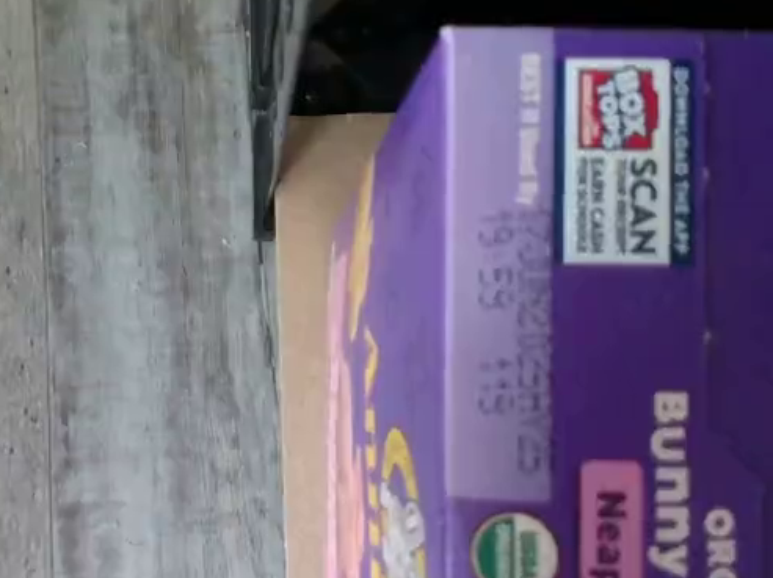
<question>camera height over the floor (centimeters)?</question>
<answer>38.6 cm</answer>
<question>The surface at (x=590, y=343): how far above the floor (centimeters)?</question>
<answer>27.7 cm</answer>
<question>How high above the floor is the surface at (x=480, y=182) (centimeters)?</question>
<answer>27.5 cm</answer>
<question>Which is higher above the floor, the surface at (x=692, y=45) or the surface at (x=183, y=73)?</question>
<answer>the surface at (x=692, y=45)</answer>
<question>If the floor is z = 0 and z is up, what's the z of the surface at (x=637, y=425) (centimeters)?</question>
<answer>27.7 cm</answer>
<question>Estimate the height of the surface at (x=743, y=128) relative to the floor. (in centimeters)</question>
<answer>27.7 cm</answer>
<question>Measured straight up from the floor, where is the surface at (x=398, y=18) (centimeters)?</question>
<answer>14.2 cm</answer>
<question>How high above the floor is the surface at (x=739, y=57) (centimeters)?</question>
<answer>27.7 cm</answer>
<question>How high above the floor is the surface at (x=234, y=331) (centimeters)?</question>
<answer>0.0 cm</answer>
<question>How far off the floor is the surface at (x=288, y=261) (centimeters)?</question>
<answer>7.3 cm</answer>
